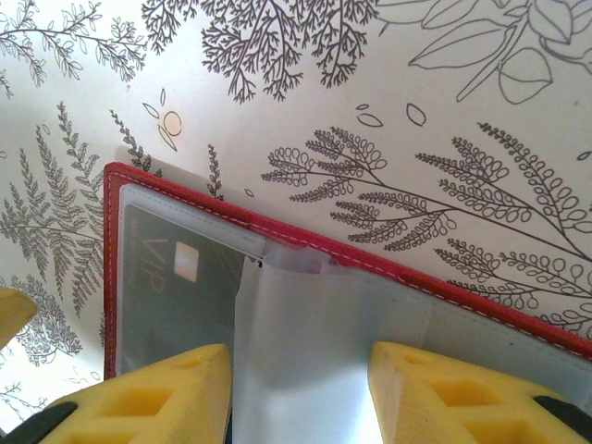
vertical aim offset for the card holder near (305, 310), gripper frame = 0.014 m up
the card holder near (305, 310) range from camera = 0.089 m
